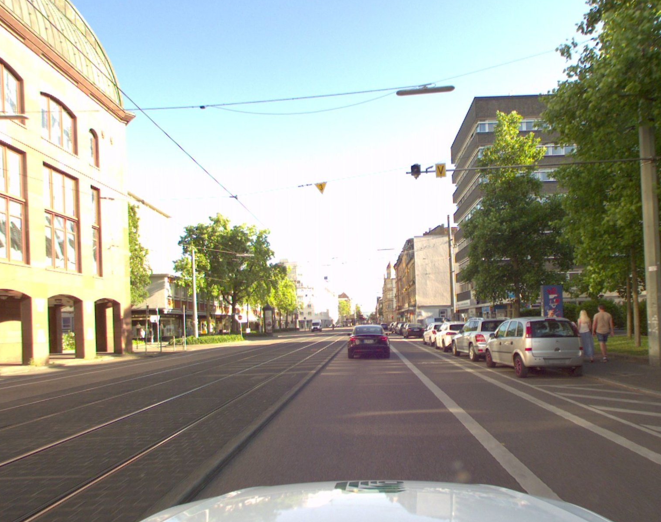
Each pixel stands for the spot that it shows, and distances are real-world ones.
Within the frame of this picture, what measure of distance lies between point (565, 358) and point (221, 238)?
50.9 metres

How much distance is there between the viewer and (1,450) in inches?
228

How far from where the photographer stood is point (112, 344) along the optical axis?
106ft

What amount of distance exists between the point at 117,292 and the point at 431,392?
2580 centimetres

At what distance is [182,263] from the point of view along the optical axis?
50.9 m

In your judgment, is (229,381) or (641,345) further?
(641,345)

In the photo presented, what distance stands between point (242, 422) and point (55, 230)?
2271 centimetres

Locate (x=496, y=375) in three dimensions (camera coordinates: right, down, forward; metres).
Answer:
(4.66, 3.14, 11.08)

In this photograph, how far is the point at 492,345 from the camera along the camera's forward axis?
42.6ft

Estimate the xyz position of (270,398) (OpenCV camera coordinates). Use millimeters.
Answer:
(-1211, 2805, 8484)

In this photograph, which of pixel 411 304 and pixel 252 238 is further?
pixel 411 304

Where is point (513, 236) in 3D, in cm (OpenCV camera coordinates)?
(1139, -144, 2563)

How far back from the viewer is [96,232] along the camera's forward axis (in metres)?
27.8

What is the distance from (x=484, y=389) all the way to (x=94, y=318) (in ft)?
81.4

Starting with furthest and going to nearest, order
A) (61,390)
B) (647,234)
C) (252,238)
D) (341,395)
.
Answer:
(252,238) → (61,390) → (647,234) → (341,395)

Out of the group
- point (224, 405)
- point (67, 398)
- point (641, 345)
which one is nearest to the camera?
point (224, 405)

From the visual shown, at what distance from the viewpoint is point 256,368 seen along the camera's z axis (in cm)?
1471

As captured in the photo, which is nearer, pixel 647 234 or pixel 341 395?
pixel 341 395

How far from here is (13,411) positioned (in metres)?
8.98

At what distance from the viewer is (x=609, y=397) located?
7.46 meters

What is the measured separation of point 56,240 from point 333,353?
16513 millimetres

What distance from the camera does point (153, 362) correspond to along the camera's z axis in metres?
22.4

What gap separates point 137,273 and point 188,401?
43.9 m
